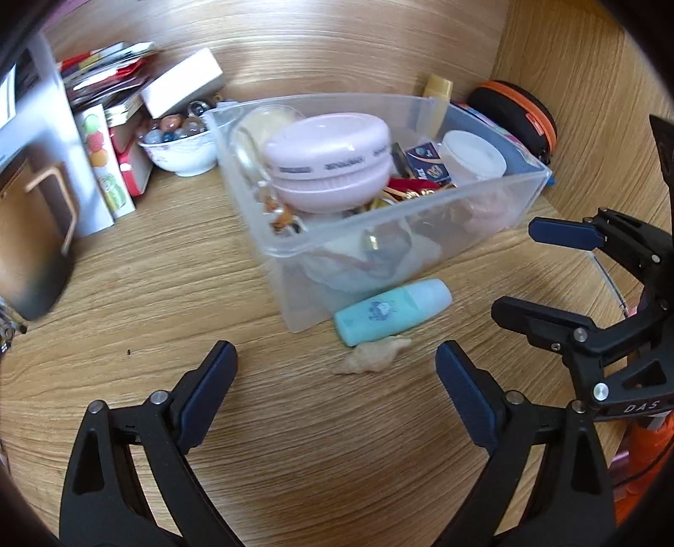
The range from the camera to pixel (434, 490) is 88mm.
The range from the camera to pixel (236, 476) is 85mm.
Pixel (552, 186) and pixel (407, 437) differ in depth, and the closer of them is pixel (407, 437).
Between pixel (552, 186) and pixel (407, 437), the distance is 401mm.
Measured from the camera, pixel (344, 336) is 128mm away.
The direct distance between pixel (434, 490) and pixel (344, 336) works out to 94mm.
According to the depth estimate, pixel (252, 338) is 129mm from the camera.
